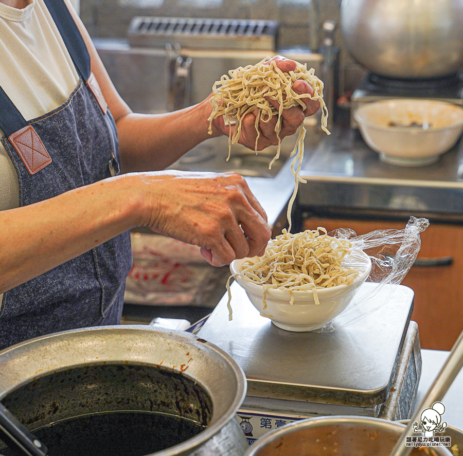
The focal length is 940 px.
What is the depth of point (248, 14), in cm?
237.6
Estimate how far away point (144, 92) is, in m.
2.296
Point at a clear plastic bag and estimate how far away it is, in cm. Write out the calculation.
Position in the image: (384, 267)
Opposite edges: (331, 331), (411, 217)
Apparent size = √((411 − 331)² + (331 − 217)²) = 139 px
Physical size ≈ 16.9 cm
Distance from the camera = focal length × physical size ÷ apparent size = 940 × 16.9 ÷ 139 = 114.3 cm
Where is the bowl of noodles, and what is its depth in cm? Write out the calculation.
Position in the image: (303, 279)
Opposite edges: (242, 287), (371, 268)
Apparent size = √((371 − 242)² + (287 − 268)²) = 130 px
Physical size ≈ 15.1 cm
Distance from the camera = focal length × physical size ÷ apparent size = 940 × 15.1 ÷ 130 = 109.2 cm
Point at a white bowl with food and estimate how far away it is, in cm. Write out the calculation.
Position in the image: (305, 298)
Opposite edges: (249, 299), (366, 279)
Apparent size = √((366 − 249)² + (299 − 279)²) = 119 px
Physical size ≈ 13.5 cm
Distance from the camera = focal length × physical size ÷ apparent size = 940 × 13.5 ÷ 119 = 106.6 cm
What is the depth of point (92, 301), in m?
1.188
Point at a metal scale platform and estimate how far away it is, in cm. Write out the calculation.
Position in the image: (321, 362)
Opposite edges: (199, 336), (420, 361)
Apparent size = √((420 − 199)² + (361 − 336)²) = 222 px
Physical size ≈ 24.9 cm
Distance from the camera = focal length × physical size ÷ apparent size = 940 × 24.9 ÷ 222 = 105.4 cm
